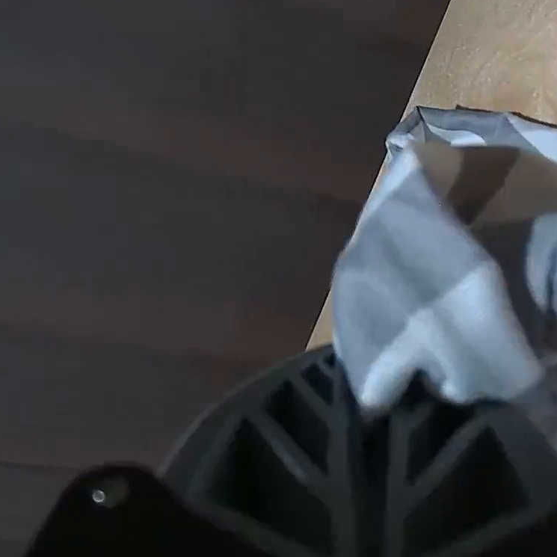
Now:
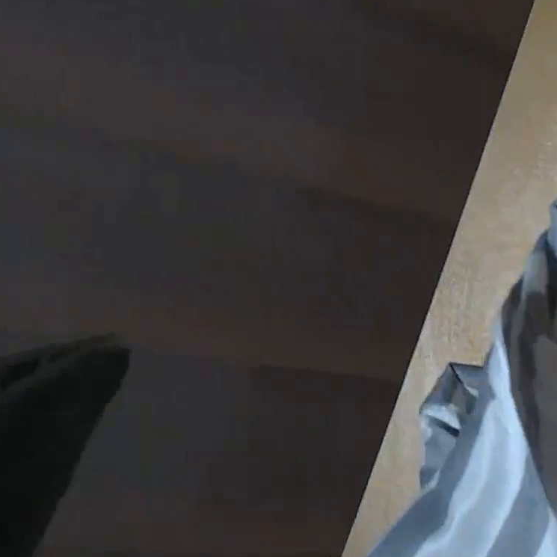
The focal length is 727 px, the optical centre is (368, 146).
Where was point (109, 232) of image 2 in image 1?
[181, 51]
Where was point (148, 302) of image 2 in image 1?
[214, 120]
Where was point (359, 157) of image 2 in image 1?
[419, 0]
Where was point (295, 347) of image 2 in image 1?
[347, 176]
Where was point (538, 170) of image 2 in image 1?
out of view
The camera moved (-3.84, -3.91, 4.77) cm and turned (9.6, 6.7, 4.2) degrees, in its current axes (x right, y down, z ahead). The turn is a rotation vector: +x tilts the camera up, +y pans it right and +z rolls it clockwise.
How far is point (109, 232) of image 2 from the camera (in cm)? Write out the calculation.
Same point in image 1: (181, 51)
Lens distortion: small
With the camera's turn undone = (181, 51) rotated by (-9.6, -6.7, -4.2) degrees = (86, 190)
Parallax in y = 190 - 232 = -42 px
Pixels from centre = 190 - 146 = 44 px
Depth = (focal length · move down - pixels from centre · move ahead) / parallax = (727 · (-3.91) - 44 · 4.77) / (-42) = (-2842.57 - 209.88) / (-42) = -3052.45 / (-42) = 72.7 cm
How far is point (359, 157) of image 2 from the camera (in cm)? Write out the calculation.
Same point in image 1: (419, 0)
Lens distortion: small
With the camera's turn undone = (419, 0) rotated by (-9.6, -6.7, -4.2) degrees = (327, 124)
Parallax in y = 124 - 157 = -33 px
Pixels from centre = 124 - 146 = -22 px
Depth = (focal length · move down - pixels from centre · move ahead) / parallax = (727 · (-3.91) - (-22) · 4.77) / (-33) = (-2842.57 - (-104.94)) / (-33) = -2737.63 / (-33) = 83.0 cm
